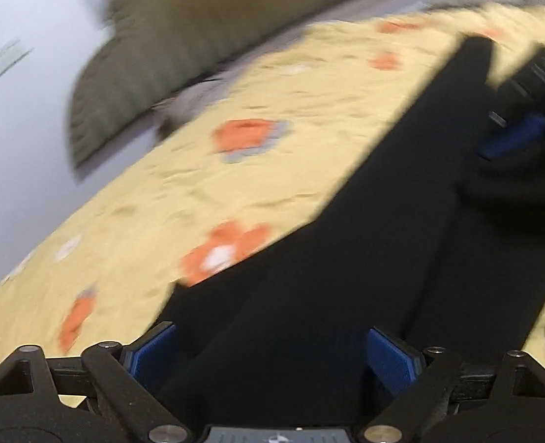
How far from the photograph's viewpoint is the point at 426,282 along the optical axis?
195 mm

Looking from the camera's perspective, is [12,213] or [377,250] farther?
[12,213]

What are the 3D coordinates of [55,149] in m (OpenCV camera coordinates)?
(-0.807, -0.281, 1.191)

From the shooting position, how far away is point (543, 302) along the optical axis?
159 millimetres

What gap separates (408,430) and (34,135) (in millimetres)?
1451

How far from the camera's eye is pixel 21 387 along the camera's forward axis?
0.249 ft

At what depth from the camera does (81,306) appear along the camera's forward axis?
1.267 ft

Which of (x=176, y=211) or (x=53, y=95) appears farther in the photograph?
(x=53, y=95)

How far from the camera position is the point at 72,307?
1.297 ft

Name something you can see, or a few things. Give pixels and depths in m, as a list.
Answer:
- yellow bedspread (183, 188): 0.497 m
- pants (405, 257): 0.210 m
- headboard (203, 21): 1.310 m

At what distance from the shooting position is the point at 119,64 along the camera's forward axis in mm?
1199

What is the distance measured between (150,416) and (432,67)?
545 mm

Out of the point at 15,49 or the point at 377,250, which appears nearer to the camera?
the point at 377,250

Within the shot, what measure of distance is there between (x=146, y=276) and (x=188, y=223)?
7.9 centimetres

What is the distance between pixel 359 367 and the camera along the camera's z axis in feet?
0.545

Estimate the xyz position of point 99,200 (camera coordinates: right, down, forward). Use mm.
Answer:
(-335, -45, 660)

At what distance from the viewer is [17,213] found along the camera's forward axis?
45.83 inches

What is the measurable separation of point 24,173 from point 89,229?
0.872 meters
